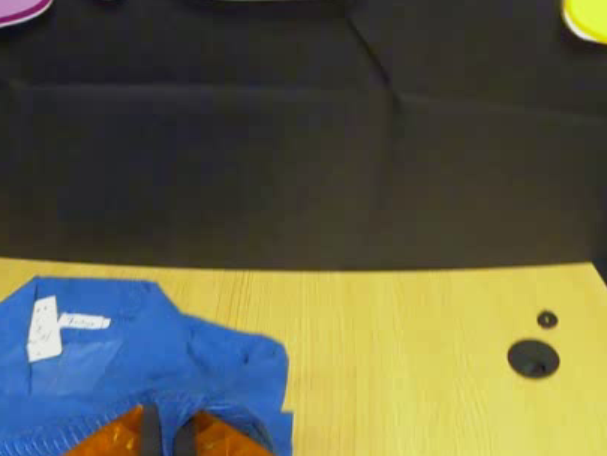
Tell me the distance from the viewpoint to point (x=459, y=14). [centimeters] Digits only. 33.2
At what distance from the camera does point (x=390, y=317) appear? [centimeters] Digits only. 47.6
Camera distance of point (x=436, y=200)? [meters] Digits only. 0.464
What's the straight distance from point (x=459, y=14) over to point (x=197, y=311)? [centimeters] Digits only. 39.8
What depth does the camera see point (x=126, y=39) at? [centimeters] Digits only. 33.8
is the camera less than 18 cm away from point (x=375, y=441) No.
